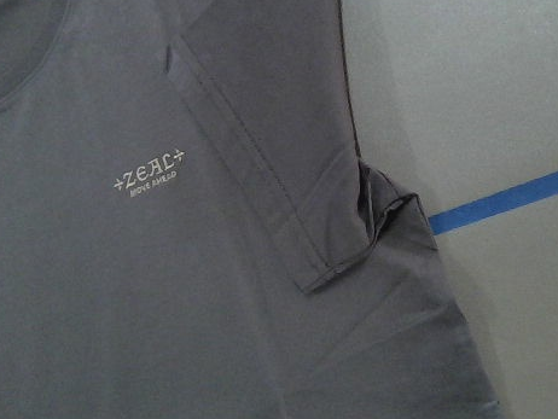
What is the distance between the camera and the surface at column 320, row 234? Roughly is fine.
In camera coordinates, the surface at column 320, row 234 has a depth of 12 in.
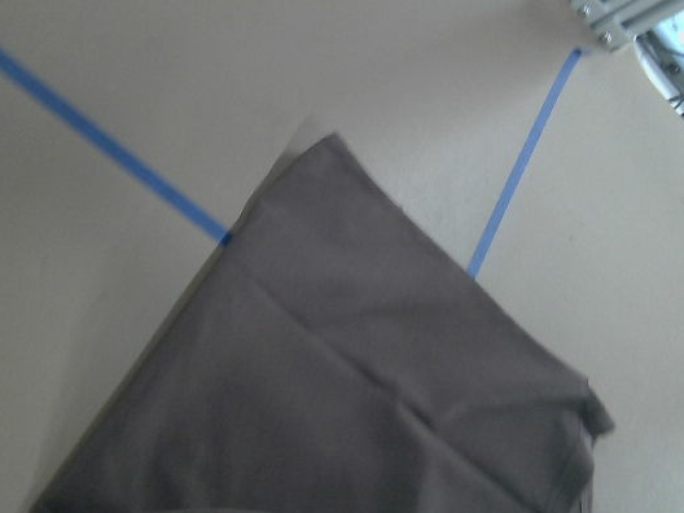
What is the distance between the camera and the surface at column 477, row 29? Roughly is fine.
In camera coordinates, the surface at column 477, row 29 has a depth of 19 in.
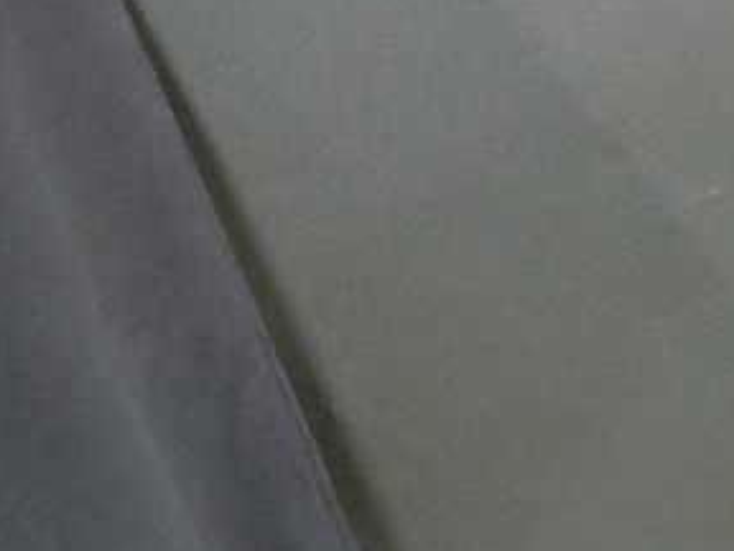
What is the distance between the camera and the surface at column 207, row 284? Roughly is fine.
In camera coordinates, the surface at column 207, row 284 has a depth of 8 in.
